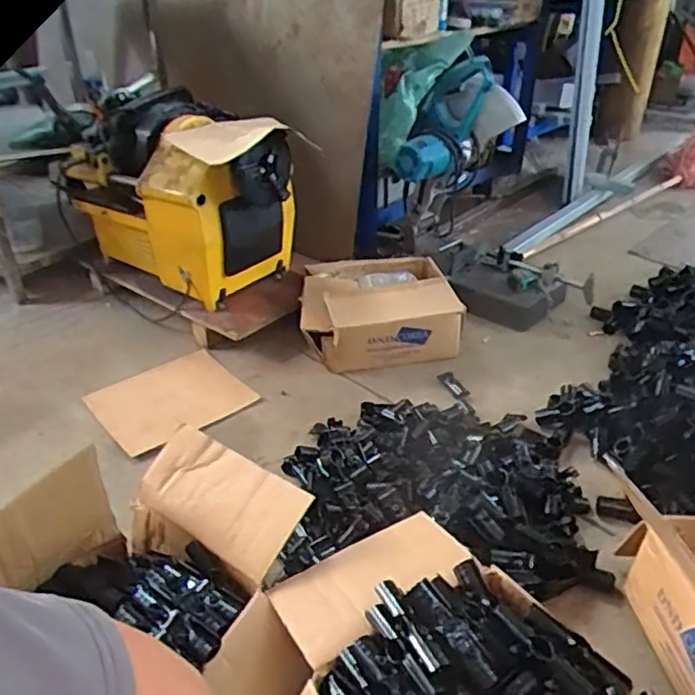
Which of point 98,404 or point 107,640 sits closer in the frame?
point 107,640

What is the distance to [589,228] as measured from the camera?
2.127 metres

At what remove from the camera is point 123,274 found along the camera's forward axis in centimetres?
179.0

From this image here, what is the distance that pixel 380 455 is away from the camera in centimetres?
111.3

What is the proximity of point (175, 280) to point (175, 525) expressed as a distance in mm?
836

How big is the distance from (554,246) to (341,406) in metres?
1.093

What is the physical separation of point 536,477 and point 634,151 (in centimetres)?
181.4

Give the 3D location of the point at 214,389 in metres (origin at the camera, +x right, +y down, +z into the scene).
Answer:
(-0.304, 0.096, 1.437)

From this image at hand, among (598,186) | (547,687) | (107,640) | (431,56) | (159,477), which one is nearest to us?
(107,640)

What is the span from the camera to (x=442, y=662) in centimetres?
69.3

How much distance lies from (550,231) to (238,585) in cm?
161.1

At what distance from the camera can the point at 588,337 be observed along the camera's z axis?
1.615m

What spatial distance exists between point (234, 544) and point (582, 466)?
0.682 meters

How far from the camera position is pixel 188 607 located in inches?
31.17

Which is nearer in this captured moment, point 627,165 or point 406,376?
point 406,376

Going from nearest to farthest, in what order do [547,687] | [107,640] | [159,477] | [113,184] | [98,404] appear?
[107,640] < [547,687] < [159,477] < [98,404] < [113,184]

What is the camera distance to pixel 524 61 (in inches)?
102.60

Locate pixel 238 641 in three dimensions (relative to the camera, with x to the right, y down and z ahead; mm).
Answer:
(-132, 355, 759)

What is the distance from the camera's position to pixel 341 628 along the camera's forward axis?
2.493ft

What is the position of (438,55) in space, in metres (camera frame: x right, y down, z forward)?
(0.265, -0.855, 1.836)

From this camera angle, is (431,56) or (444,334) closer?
(444,334)

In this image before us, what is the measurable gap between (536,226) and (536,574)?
1.411 meters

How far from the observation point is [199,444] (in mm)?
958
